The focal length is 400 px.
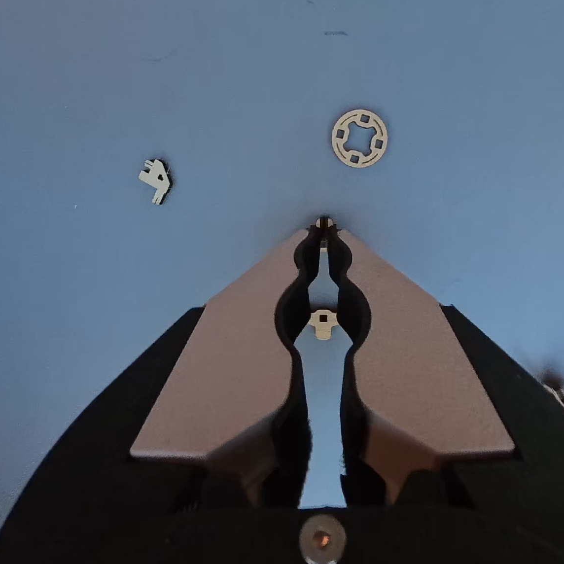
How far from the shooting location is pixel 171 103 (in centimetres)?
15.6

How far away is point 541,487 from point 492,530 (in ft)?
0.04

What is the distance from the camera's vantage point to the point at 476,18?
13.6 centimetres

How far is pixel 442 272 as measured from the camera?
16.3 cm

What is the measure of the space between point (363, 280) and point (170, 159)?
0.10m

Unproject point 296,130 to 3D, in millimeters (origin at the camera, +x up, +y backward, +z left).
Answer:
(61, -154, -7)

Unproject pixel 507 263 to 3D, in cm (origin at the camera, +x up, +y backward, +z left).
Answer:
(0.9, -15.9, -9.8)

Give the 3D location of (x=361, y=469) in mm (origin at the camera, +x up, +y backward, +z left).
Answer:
(-87, -188, -40)

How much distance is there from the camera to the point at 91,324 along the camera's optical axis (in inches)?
7.33

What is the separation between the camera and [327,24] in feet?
0.47

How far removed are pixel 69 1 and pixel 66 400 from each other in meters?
0.16

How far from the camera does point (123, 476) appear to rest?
2.61 inches

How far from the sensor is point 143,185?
16.7 centimetres

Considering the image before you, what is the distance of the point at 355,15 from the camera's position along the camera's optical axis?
0.14 metres

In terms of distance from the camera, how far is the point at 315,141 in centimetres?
15.4
